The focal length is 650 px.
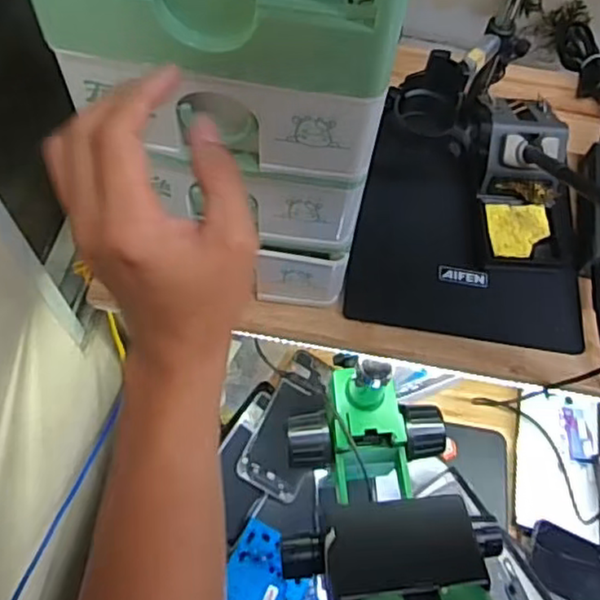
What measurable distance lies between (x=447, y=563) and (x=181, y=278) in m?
0.318

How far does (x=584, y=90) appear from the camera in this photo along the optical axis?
0.640 m

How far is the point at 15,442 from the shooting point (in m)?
0.595

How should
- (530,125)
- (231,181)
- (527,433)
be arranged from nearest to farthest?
(231,181) → (530,125) → (527,433)

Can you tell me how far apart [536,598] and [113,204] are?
616mm

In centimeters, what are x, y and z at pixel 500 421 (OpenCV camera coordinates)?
(23.6, 13.4, 78.7)

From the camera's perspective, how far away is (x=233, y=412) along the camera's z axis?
76.1cm

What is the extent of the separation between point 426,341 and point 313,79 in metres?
0.267

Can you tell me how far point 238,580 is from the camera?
696 mm

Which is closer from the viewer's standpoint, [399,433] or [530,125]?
[530,125]

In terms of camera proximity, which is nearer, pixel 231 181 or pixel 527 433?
pixel 231 181

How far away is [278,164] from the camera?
38.3 cm

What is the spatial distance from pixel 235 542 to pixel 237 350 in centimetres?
20.6

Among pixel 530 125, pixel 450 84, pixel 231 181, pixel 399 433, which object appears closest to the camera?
pixel 231 181

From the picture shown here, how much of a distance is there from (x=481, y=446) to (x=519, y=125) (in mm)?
395

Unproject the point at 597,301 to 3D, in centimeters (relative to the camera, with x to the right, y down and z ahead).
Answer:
(24.7, -0.2, 53.6)

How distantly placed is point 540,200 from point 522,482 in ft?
1.186

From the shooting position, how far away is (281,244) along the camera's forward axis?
0.462m

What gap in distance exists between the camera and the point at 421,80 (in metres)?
0.490

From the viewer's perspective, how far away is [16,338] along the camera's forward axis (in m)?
0.550

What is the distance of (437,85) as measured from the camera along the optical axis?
484 millimetres

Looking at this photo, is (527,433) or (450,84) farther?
(527,433)

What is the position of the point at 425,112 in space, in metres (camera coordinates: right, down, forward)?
(0.103, -0.156, 0.509)
